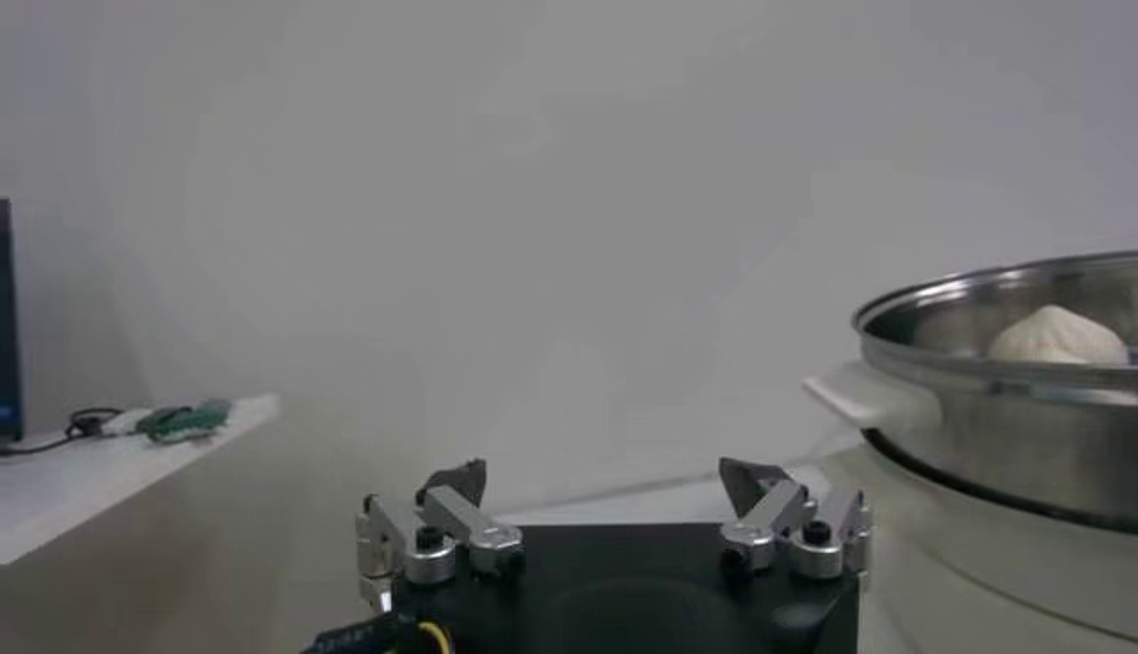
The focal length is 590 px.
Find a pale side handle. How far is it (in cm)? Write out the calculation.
Location: (875, 400)
Edge pixels: (817, 376), (936, 427)
Span in pixels = sqrt((936 - 817)^2 + (427 - 376)^2) = 129 px
Real span ≈ 7.6 cm
Distance from the camera = focal length * real span / span in pixels = 590 * 7.6 / 129 = 34.8 cm
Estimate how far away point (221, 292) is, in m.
0.67
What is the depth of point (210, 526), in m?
0.73
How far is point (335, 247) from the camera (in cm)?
65.6
